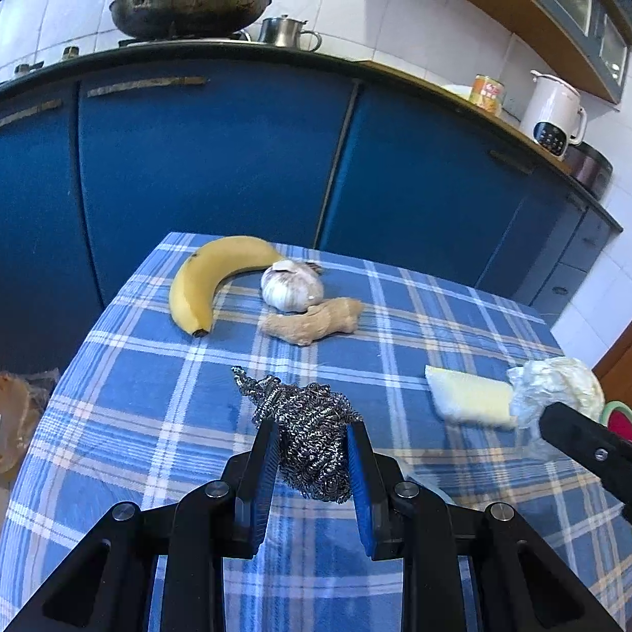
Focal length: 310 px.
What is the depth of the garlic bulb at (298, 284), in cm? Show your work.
Physical span ~ 5.4 cm
Opposite edges: (261, 287), (323, 283)
Apparent span = sqrt((323 - 261)**2 + (287 - 283)**2) = 62 px
Distance from the camera = focal length * physical span / apparent span = 310 * 5.4 / 62 = 27.0 cm
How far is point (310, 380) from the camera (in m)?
0.23
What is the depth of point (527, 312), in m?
0.40
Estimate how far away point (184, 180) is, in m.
0.36
